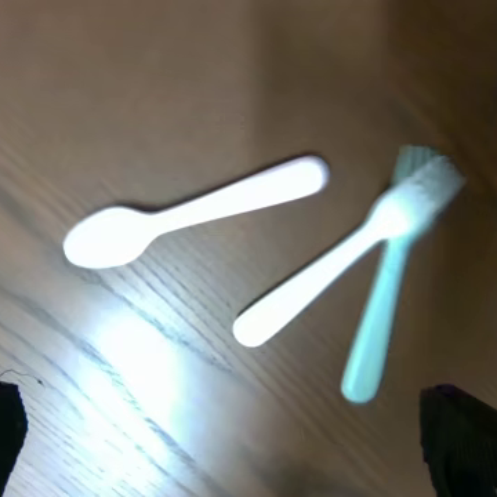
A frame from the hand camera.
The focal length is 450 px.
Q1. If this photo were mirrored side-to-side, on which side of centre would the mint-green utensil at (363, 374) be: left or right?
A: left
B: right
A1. A

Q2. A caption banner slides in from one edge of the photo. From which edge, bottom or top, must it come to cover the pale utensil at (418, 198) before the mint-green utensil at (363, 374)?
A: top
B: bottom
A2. A

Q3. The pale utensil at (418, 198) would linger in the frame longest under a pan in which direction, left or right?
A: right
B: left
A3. A

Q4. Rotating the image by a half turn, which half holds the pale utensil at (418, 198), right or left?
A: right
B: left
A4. B

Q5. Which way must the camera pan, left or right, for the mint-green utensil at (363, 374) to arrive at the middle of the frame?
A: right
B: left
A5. A

